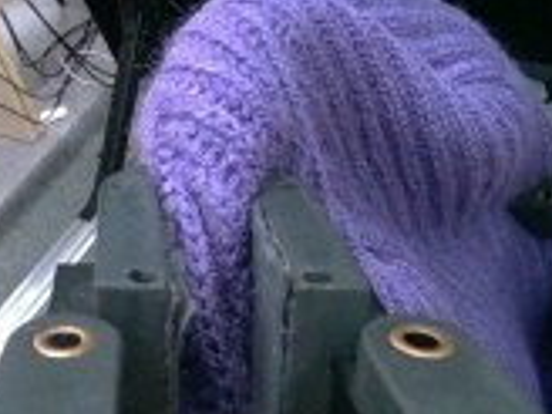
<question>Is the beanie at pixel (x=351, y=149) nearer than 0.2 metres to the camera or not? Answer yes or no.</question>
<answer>yes</answer>
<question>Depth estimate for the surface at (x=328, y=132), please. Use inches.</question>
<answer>~5.1 inches</answer>
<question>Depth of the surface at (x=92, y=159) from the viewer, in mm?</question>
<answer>~1590 millimetres</answer>
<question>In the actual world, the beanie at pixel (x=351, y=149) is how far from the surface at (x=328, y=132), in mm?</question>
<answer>~9 millimetres</answer>
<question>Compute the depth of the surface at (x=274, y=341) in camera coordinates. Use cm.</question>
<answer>~8.5 centimetres</answer>
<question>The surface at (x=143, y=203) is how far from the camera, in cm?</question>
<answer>~9.4 centimetres</answer>
